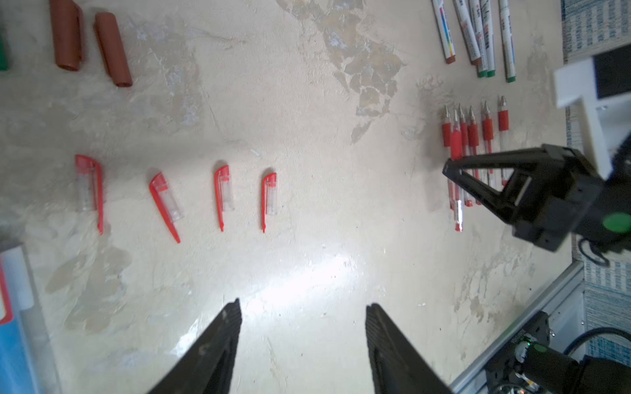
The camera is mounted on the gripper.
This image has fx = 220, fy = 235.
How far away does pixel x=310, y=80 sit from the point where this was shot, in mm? Roughly 216 millimeters.
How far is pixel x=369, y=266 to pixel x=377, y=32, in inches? I'd say 10 inches.
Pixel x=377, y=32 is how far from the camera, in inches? Maybe 10 inches.
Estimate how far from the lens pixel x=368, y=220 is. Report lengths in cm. Around 25 centimeters.
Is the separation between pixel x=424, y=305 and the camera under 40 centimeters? Yes
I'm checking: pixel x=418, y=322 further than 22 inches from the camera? No
